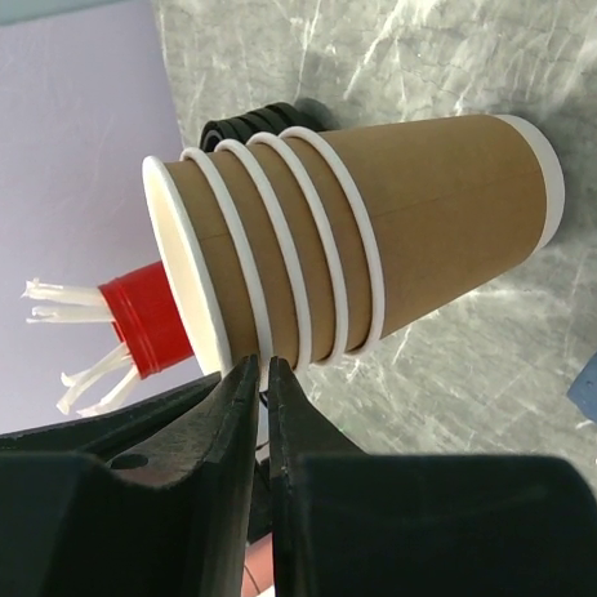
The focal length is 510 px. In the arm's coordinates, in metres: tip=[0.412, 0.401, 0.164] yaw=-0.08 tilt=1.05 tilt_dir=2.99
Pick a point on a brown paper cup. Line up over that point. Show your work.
Brown paper cup: pixel (460, 192)
Going straight down, the gripper lands at: (356, 326)
Gap right in the image ≈ -0.014 m (measured parallel to the ground, though from here the point appears right of the landing spot)
Gap up in the image ≈ 0.026 m
Image right, in the arm's axes = (cos(yaw), sin(yaw)) = (cos(-0.08), sin(-0.08)) = (0.997, -0.080)
Image up, in the arm's axes = (-sin(yaw), cos(yaw)) = (0.080, 0.997)
Move = gap right × image right + gap up × image up = -0.014 × (0.997, -0.080) + 0.026 × (0.080, 0.997) = (-0.012, 0.027) m
Target = tip + move = (0.412, 0.401) + (-0.012, 0.027) = (0.400, 0.428) m
Length of the move = √((-0.012)² + 0.027²) = 0.030 m
Lined up already (within 0.02 m)? 0.030 ≥ 0.02, so no
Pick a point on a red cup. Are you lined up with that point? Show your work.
Red cup: pixel (137, 297)
Going straight down, the gripper lands at: (356, 326)
Gap right in the image ≈ -0.281 m
Gap up in the image ≈ -0.222 m (measured parallel to the ground, though from here the point appears above the landing spot)
Image right, in the arm's axes = (cos(yaw), sin(yaw)) = (cos(-0.08), sin(-0.08)) = (0.997, -0.080)
Image up, in the arm's axes = (-sin(yaw), cos(yaw)) = (0.080, 0.997)
Move = gap right × image right + gap up × image up = -0.281 × (0.997, -0.080) + (-0.222) × (0.080, 0.997) = (-0.298, -0.199) m
Target = tip + move = (0.412, 0.401) + (-0.298, -0.199) = (0.114, 0.202) m
Length of the move = √((-0.298)² + (-0.199)²) = 0.358 m
Lined up (within 0.02 m)? 0.358 ≥ 0.02, so no
